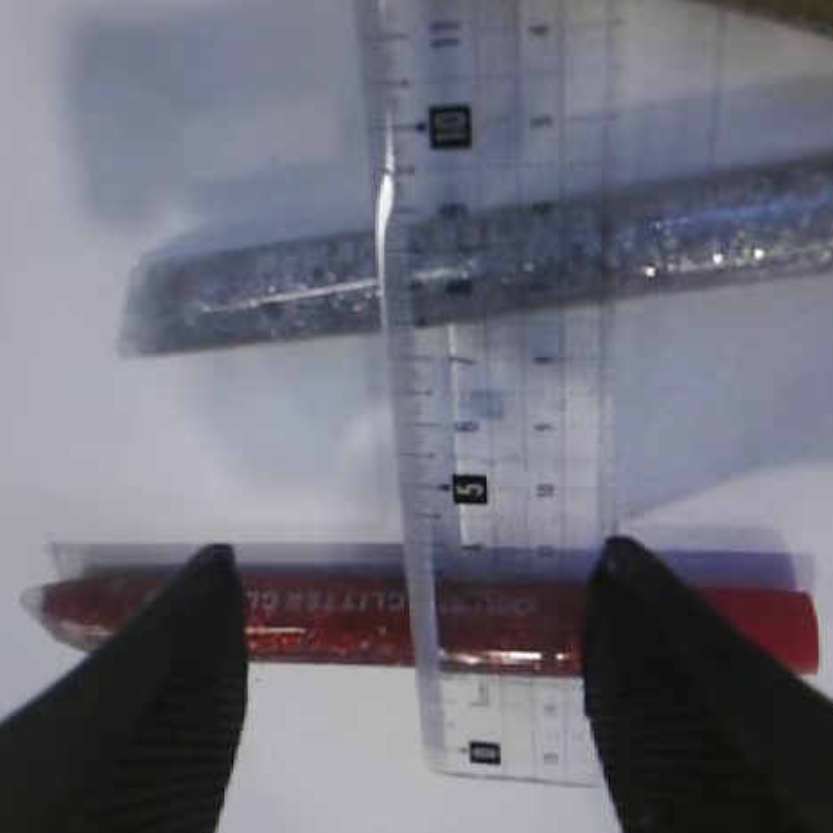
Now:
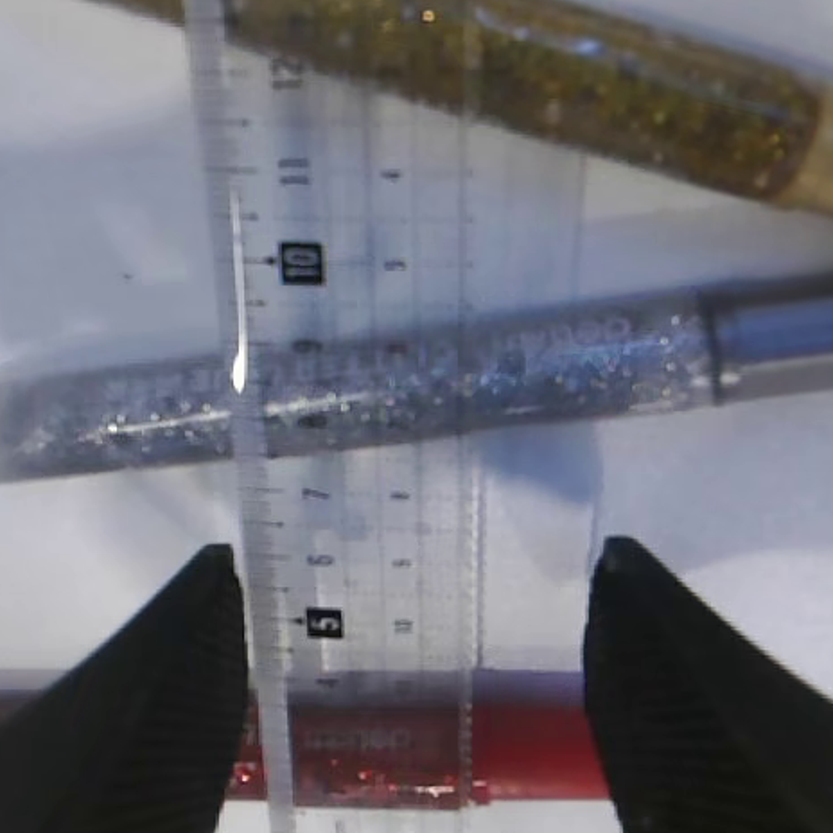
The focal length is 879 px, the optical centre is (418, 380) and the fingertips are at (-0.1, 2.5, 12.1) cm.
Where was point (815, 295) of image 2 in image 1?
out of view
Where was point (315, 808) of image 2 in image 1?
[460, 674]
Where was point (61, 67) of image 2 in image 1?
out of view
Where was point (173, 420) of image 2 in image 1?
[321, 290]
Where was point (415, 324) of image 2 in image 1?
[560, 187]
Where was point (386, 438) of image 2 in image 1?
[530, 304]
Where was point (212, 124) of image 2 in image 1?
out of view
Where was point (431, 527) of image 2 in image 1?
[573, 392]
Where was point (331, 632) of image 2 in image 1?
[476, 498]
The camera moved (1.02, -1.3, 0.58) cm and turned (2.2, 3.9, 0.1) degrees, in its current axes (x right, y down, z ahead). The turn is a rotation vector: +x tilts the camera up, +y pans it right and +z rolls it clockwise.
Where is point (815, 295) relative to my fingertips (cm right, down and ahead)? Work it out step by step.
In image 1: out of view, so can't triangulate
Estimated depth ≈ 10.2 cm
Right of the camera = (x - centre x) × depth / focal length = (815 - 418) × 10.2 / 879 = 4.6 cm
Down from the camera = (y - centre y) × depth / focal length = (295 - 380) × 10.2 / 879 = -1.0 cm
Offset = (right, down, depth) - fingertips = (4.6, -1.0, 10.2) - (-0.1, 2.5, 12.1) = (4.7, -3.5, -1.9) cm
Between the fingers? no
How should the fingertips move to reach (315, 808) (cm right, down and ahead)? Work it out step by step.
In image 1: (460, 674)
Lens distortion: small
Without the rotation = (460, 674) rotated by (-2.2, -3.9, -0.1) degrees = (401, 712)
Disparity in y = 712 - 808 = -96 px
Pixels from centre = 712 - 380 = 332 px
Depth = (focal length × move down - pixels from centre × move ahead) / disparity = (879 × (-1.3) - 332 × 0.58) / (-96) = (-1142.7 - 192.56) / (-96) = -1335.26 / (-96) = 13.9 cm
Right of the camera = (x - centre x) × depth / focal length = (315 - 418) × 13.9 / 879 = -1.6 cm
Down from the camera = (y - centre y) × depth / focal length = (808 - 380) × 13.9 / 879 = 6.8 cm
Offset = (right, down, depth) - fingertips = (-1.6, 6.8, 13.9) - (-0.1, 2.5, 12.1) = (-1.5, 4.3, 1.8) cm
Between the fingers? no
